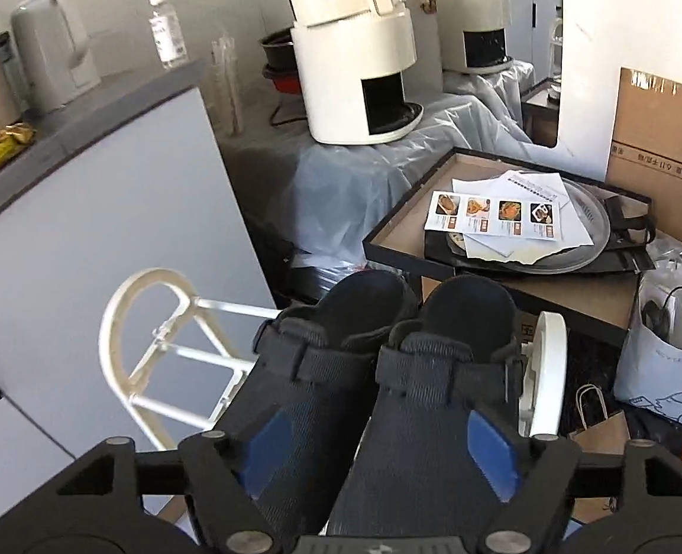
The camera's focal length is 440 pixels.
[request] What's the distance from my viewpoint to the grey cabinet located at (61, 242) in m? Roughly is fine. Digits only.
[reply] 0.50
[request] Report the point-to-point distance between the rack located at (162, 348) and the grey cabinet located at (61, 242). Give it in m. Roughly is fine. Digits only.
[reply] 0.22
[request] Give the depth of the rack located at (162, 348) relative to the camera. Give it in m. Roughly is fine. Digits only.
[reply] 0.47
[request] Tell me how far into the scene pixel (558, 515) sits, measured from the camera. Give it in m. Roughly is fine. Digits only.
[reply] 0.06
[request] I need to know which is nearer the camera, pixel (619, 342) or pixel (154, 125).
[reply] pixel (619, 342)
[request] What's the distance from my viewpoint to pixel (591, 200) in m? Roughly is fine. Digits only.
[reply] 0.64
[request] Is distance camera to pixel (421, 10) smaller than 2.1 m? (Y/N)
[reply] Y
